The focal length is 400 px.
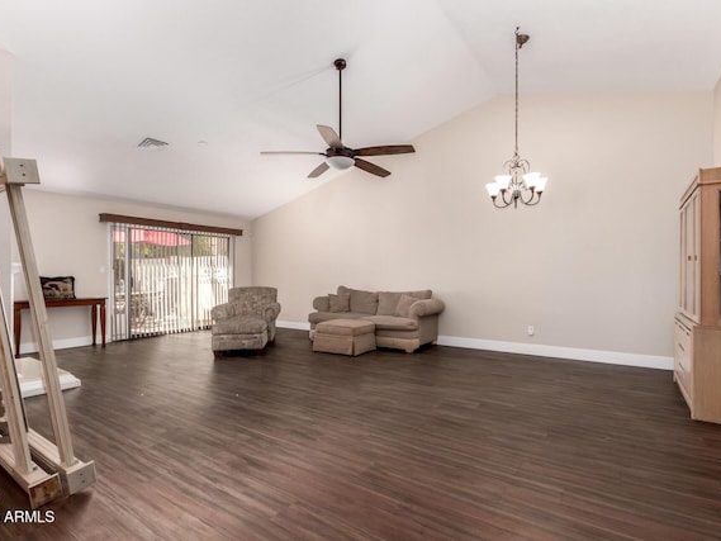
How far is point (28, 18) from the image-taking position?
305 centimetres

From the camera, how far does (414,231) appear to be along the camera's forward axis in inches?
258

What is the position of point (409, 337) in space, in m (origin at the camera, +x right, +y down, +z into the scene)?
(0.70, 0.95, 5.64)

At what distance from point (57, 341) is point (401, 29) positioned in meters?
6.32

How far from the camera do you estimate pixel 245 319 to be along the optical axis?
5.61 meters

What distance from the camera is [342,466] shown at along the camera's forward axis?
2.30 metres

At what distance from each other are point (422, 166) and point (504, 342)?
301cm

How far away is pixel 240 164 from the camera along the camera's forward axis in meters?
6.16

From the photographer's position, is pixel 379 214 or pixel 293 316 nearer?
pixel 379 214

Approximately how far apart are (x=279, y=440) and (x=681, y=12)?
14.9ft

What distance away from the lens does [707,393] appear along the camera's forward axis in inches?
115

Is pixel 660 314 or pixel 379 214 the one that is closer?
pixel 660 314

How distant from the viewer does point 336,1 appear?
11.5 feet

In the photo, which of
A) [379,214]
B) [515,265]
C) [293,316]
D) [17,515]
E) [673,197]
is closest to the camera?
[17,515]

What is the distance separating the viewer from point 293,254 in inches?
324

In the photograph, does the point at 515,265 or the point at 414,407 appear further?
the point at 515,265

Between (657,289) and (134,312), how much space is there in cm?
770

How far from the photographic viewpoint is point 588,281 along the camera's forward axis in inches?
199

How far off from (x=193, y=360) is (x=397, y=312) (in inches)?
116

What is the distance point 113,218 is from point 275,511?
620cm

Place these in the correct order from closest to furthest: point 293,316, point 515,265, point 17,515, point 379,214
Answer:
1. point 17,515
2. point 515,265
3. point 379,214
4. point 293,316

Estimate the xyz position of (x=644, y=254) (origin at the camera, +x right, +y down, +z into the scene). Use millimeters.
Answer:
(3400, -198, 4704)

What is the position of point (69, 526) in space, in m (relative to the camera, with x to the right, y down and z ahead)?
(-1.28, 1.12, 1.79)
